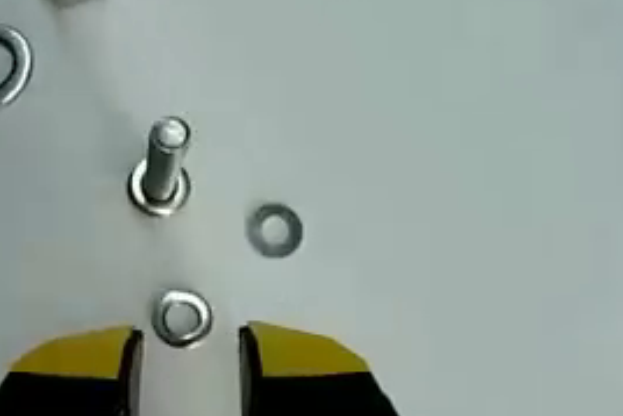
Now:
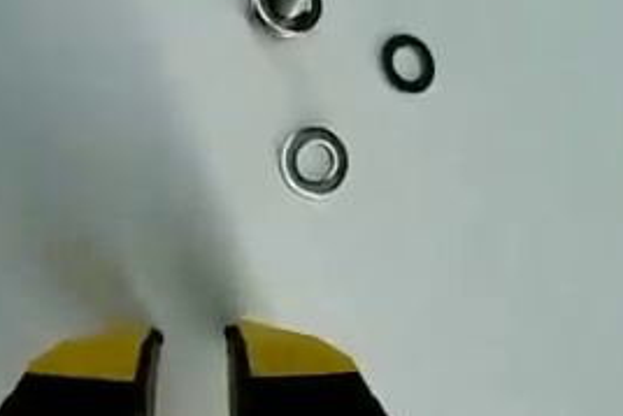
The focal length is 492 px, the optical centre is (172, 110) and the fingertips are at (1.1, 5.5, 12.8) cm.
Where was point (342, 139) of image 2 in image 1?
[207, 301]
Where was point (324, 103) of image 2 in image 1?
[192, 270]
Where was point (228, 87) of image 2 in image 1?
[107, 257]
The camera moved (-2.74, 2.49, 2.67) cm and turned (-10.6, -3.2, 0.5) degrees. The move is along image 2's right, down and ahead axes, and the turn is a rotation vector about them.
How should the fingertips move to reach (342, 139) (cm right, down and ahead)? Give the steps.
In image 1: (207, 301)
Lens distortion: small
Without the rotation = (207, 301) rotated by (10.6, 3.2, -0.5) degrees = (234, 203)
Shift in x = 234 - 342 = -108 px
Pixels from centre = 234 - 172 = 62 px
Depth = (focal length × move right - pixels from centre × move ahead) / shift = (492 × (-2.74) - 62 × 2.67) / (-108) = (-1348.08 - 165.54) / (-108) = -1513.62 / (-108) = 14.0 cm
Right of the camera ≈ 5.1 cm
Down from the camera ≈ 0.9 cm
From the fingertips = (right, down, depth) - fingertips = (5.1, 0.9, 14.0) - (1.1, 5.5, 12.8) = (4.0, -4.6, 1.2) cm
Between the fingers? no
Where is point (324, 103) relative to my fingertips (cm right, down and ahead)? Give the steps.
In image 1: (192, 270)
Lens distortion: small
Without the rotation = (192, 270) rotated by (10.6, 3.2, -0.5) degrees = (219, 174)
Shift in x = 219 - 324 = -105 px
Pixels from centre = 219 - 172 = 47 px
Depth = (focal length × move right - pixels from centre × move ahead) / shift = (492 × (-2.74) - 47 × 2.67) / (-105) = (-1348.08 - 125.49) / (-105) = -1473.57 / (-105) = 14.0 cm
Right of the camera = (x - centre x) × depth / focal length = (324 - 172) × 14.0 / 492 = 4.3 cm
Down from the camera = (y - centre y) × depth / focal length = (103 - 110) × 14.0 / 492 = -0.2 cm
From the fingertips = (right, down, depth) - fingertips = (4.3, -0.2, 14.0) - (1.1, 5.5, 12.8) = (3.2, -5.7, 1.2) cm
Between the fingers? no
